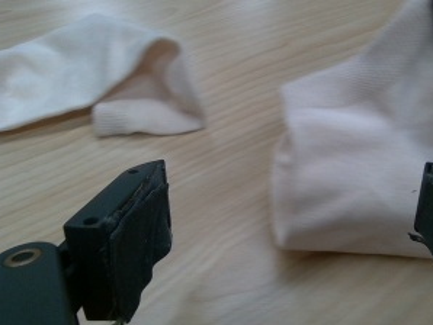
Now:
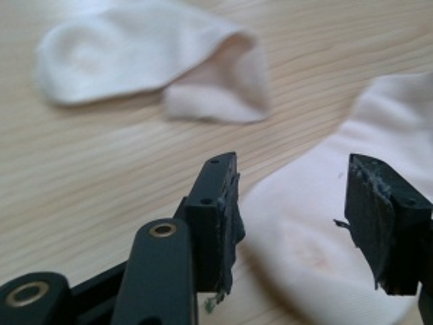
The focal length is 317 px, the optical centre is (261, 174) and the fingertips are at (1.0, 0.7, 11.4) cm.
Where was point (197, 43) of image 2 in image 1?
[125, 55]
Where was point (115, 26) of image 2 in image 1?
[53, 50]
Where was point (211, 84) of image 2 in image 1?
[145, 97]
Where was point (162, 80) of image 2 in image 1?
[89, 98]
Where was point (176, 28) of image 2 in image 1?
[107, 43]
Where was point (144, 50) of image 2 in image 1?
[78, 69]
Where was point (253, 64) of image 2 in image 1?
[182, 71]
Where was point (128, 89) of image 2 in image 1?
[56, 110]
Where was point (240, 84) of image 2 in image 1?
[173, 94]
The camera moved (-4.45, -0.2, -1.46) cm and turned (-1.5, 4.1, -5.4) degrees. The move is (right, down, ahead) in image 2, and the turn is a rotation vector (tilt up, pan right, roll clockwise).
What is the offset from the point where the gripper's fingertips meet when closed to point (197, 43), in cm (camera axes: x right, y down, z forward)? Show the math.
In image 1: (125, 55)
Lens distortion: small
Corrected for the turn = (125, 55) rotated by (1.5, -4.1, 5.4) degrees = (109, 27)
Parallax in x = 109 - 197 = -88 px
Pixels from centre = 109 - 261 = -152 px
Depth = (focal length · move right - pixels from centre · move ahead) / parallax = (317 · (-4.45) - (-152) · (-1.46)) / (-88) = (-1410.65 - 221.92) / (-88) = -1632.57 / (-88) = 18.6 cm
Right of the camera = (x - centre x) · depth / focal length = (197 - 261) · 18.6 / 317 = -3.8 cm
Down from the camera = (y - centre y) · depth / focal length = (43 - 174) · 18.6 / 317 = -7.7 cm
From the fingertips = (right, down, depth) - fingertips = (-3.8, -7.7, 18.6) - (1.0, 0.7, 11.4) = (-4.8, -8.4, 7.2) cm
Between the fingers? no
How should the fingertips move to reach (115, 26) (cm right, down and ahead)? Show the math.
In image 1: (53, 50)
Lens distortion: small
Corrected for the turn = (53, 50) rotated by (1.5, -4.1, 5.4) degrees = (30, 12)
Parallax in x = 30 - 115 = -85 px
Pixels from centre = 30 - 261 = -231 px
Depth = (focal length · move right - pixels from centre · move ahead) / parallax = (317 · (-4.45) - (-231) · (-1.46)) / (-85) = (-1410.65 - 337.26) / (-85) = -1747.91 / (-85) = 20.6 cm
Right of the camera = (x - centre x) · depth / focal length = (115 - 261) · 20.6 / 317 = -9.5 cm
Down from the camera = (y - centre y) · depth / focal length = (26 - 174) · 20.6 / 317 = -9.6 cm
From the fingertips = (right, down, depth) - fingertips = (-9.5, -9.6, 20.6) - (1.0, 0.7, 11.4) = (-10.5, -10.3, 9.2) cm
Between the fingers? no
